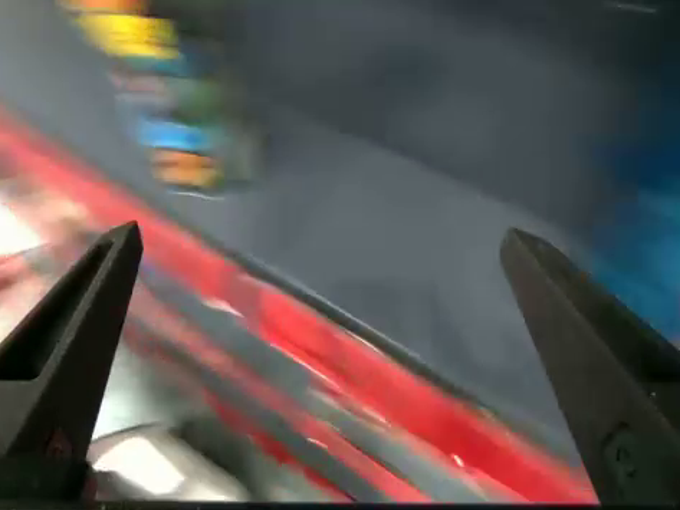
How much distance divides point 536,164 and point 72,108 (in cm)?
34.8

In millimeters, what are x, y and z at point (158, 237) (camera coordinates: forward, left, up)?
(313, 124, 12)

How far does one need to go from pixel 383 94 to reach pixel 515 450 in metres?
0.254

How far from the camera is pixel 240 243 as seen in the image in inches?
11.77

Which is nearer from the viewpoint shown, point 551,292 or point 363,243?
point 551,292

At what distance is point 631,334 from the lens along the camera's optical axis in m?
0.091

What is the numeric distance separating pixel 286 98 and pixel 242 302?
0.531ft

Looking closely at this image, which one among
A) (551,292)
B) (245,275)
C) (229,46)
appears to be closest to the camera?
(551,292)

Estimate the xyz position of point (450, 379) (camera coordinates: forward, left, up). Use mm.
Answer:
(260, -58, -67)

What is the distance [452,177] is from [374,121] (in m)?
0.071

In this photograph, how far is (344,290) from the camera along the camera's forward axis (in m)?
0.284

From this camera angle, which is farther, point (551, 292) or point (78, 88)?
point (78, 88)

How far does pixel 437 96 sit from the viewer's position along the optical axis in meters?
0.360

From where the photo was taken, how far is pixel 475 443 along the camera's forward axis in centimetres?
26.1

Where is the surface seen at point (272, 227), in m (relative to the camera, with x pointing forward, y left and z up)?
(0.304, 0.044, 0.018)

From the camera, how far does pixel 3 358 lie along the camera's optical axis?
0.074 m

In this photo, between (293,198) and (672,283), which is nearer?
(672,283)

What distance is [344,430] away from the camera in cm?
29.7

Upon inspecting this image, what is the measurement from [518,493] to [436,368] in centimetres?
7.5

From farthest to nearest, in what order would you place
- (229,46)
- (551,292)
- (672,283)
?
1. (229,46)
2. (672,283)
3. (551,292)

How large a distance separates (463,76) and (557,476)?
0.275 m

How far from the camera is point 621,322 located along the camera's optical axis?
0.307 ft

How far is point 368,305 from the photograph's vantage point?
27.9 cm
